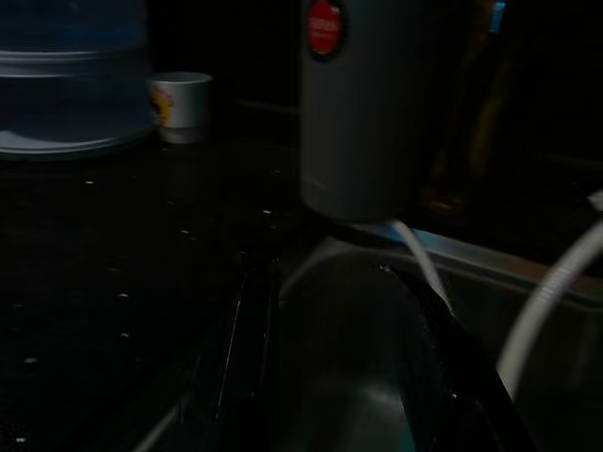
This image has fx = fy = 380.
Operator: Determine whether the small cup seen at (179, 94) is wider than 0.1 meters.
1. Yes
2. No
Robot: 2.
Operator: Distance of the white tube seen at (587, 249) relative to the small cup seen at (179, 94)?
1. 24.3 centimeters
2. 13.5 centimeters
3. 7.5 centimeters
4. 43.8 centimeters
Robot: 4.
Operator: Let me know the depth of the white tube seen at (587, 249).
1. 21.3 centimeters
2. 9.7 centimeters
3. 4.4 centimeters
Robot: 1.
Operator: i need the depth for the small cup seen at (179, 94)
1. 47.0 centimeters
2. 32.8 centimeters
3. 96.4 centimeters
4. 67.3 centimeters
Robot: 1.
